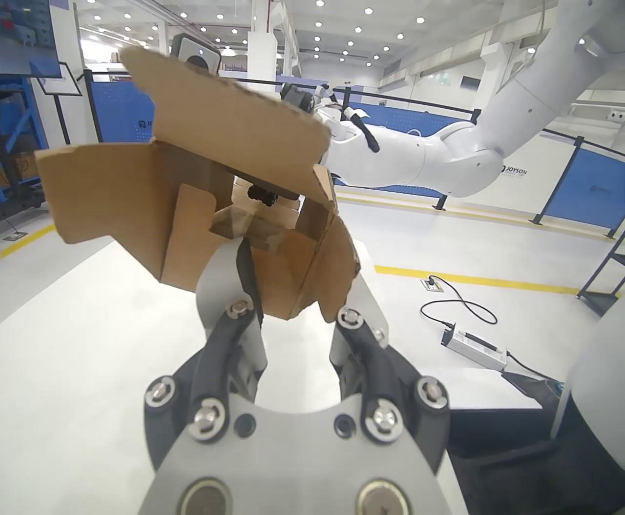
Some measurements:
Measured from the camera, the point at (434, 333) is 1.2 m away.
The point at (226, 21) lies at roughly 4.2 m from the camera.
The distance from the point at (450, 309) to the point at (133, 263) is 1.6 m.
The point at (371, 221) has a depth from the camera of 2.5 m.
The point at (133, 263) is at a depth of 0.4 m.
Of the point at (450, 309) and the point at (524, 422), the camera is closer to the point at (524, 422).
